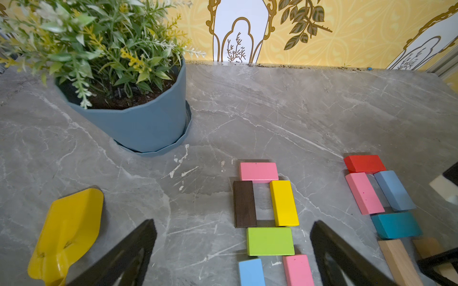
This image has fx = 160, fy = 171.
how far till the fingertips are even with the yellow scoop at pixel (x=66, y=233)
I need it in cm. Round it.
Still 5 cm.
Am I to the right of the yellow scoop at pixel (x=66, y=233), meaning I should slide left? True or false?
True.
